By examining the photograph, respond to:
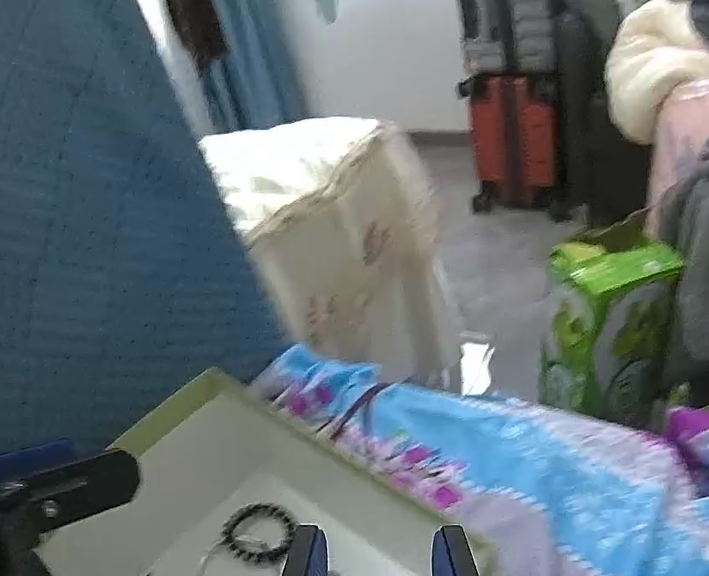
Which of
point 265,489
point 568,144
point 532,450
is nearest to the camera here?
point 532,450

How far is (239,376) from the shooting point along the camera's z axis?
1.493ft

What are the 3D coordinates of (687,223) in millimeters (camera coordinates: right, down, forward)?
(457, -114, 629)

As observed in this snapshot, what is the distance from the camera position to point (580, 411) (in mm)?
729

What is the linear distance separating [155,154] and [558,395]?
0.674 m

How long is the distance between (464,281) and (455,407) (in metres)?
0.961

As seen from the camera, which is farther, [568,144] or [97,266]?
[568,144]

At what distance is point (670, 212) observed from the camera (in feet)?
2.282

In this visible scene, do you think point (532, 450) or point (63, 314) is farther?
point (532, 450)

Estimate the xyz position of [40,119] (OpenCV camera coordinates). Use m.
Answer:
(-0.208, -0.125, 0.301)

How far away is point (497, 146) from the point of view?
1.501m

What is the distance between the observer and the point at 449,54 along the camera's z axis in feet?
6.605

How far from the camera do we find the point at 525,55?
1.293 metres

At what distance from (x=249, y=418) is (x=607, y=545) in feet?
0.845

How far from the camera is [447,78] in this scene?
209.0 cm

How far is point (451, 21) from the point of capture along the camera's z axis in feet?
6.273

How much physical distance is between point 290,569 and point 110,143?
1.127 feet

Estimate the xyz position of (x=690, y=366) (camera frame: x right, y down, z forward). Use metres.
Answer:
(0.451, 0.084, 0.601)

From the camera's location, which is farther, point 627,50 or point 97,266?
point 627,50

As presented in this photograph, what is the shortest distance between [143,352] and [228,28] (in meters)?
2.165

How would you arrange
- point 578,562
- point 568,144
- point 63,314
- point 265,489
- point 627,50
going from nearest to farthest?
point 578,562 < point 63,314 < point 265,489 < point 627,50 < point 568,144

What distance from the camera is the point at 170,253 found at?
1.290ft

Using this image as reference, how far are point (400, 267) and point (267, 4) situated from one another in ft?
6.395
